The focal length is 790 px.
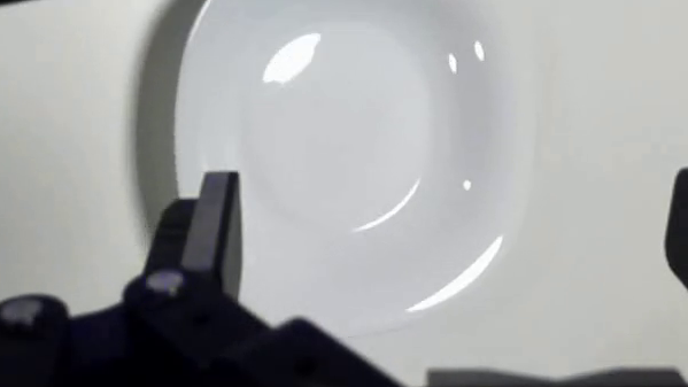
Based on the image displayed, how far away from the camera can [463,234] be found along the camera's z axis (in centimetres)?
46.9

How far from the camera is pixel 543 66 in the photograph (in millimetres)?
499

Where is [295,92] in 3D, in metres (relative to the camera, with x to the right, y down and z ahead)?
(-0.026, -0.055, 0.420)

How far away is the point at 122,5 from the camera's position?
37.5cm

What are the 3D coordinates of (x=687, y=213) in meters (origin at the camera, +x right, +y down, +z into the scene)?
(0.069, 0.003, 0.164)

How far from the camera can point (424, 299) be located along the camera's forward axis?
462 mm

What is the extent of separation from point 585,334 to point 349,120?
0.794 ft

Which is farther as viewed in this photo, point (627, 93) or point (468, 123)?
point (627, 93)

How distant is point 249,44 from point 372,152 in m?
0.099

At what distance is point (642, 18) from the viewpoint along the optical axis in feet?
1.737

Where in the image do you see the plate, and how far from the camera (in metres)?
[341, 121], 0.436 metres

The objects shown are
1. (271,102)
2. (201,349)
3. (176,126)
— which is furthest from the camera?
(271,102)

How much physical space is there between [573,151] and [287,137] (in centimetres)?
20.7

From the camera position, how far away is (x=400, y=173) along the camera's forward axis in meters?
0.460

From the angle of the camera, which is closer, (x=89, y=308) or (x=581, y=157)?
(x=89, y=308)

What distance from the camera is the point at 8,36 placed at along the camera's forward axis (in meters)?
0.354

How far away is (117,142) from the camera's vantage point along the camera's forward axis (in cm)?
38.7

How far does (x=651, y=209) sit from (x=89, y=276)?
1.259ft
